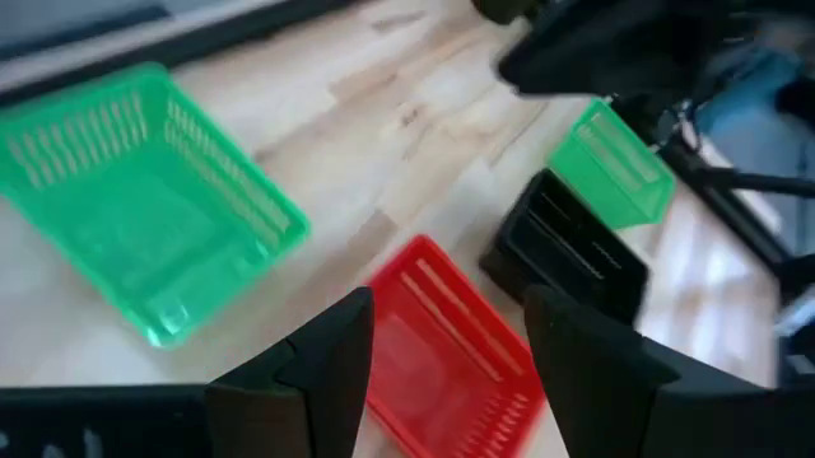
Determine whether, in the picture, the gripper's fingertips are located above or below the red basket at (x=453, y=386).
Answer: Above.
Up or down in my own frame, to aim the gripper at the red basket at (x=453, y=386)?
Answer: Down.
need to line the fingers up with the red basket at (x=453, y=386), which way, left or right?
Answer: Right.
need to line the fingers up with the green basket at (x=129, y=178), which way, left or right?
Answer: Left.
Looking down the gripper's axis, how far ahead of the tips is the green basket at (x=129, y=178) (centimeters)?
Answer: Approx. 18.8 cm.
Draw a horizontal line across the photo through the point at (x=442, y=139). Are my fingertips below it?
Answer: Yes.
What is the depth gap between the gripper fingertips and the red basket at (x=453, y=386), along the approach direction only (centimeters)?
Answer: Approx. 17.4 cm.
